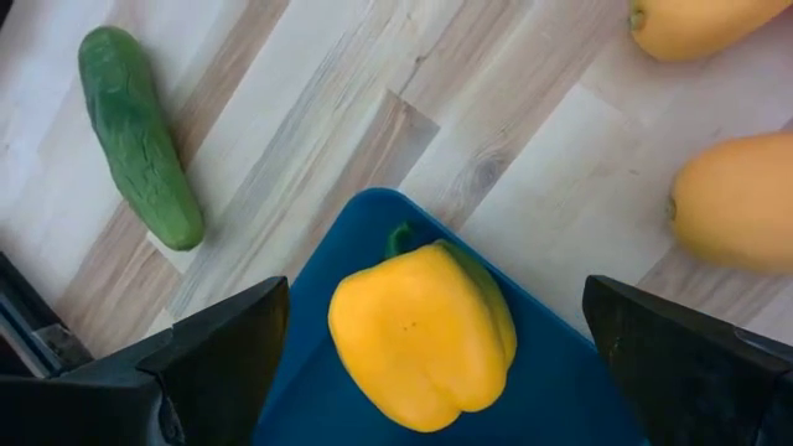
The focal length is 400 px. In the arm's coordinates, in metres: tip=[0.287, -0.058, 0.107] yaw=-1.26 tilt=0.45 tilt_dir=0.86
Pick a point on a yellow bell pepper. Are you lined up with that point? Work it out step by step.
Yellow bell pepper: at (421, 335)
Spot straight below the gripper: (459, 278)
Error right in the image: about -0.013 m
Error up in the image: about -0.022 m
Image right, in the arm's axes = (cos(yaw), sin(yaw)) = (cos(-1.26), sin(-1.26)) = (0.306, -0.952)
Image up, in the arm's axes = (-sin(yaw), cos(yaw)) = (0.952, 0.306)
Move = error right * image right + error up * image up = -0.013 * (0.306, -0.952) + (-0.022) * (0.952, 0.306) = (-0.025, 0.006) m
New position = tip + move = (0.287, -0.058) + (-0.025, 0.006) = (0.262, -0.052) m
Length of the move = sqrt((-0.025)^2 + 0.006^2) = 0.026 m
Lined up (within 0.02 m)? 0.026 >= 0.02, so no
